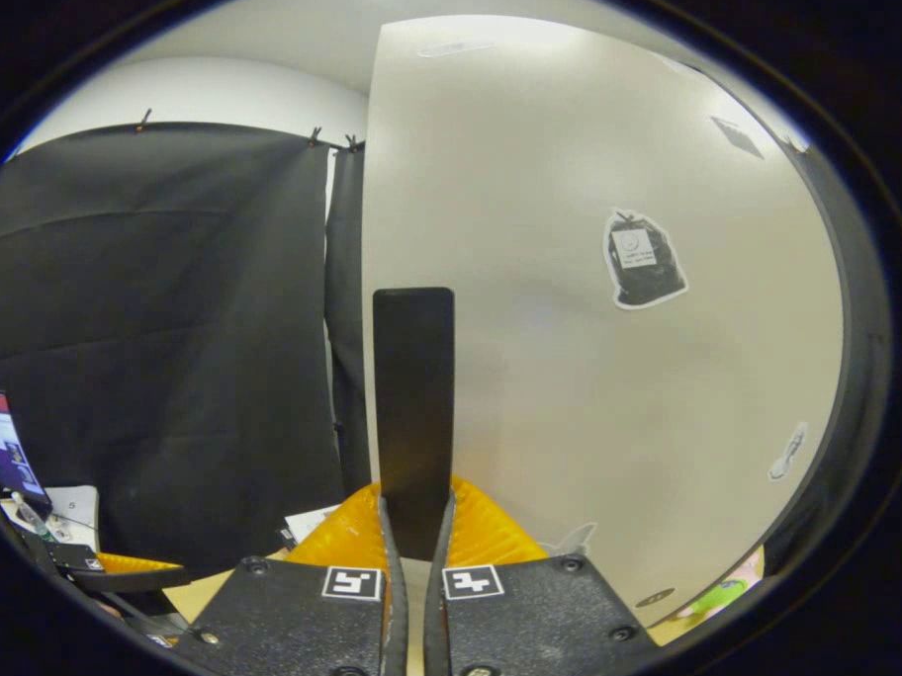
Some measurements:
(1) Suppose the robot is aiming for the door seen at (597,341) but is positioned above the handle seen at (414,410) by mistake. To fix this, should it move left or right? Answer in JSON.
Solution: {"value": "right"}
(2) If a box is put right beside the handle seen at (414,410) on its left-hand side in the picture, is it horizontally closer to the door seen at (597,341) than the handle seen at (414,410) is? Answer in JSON.
Solution: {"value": "no"}
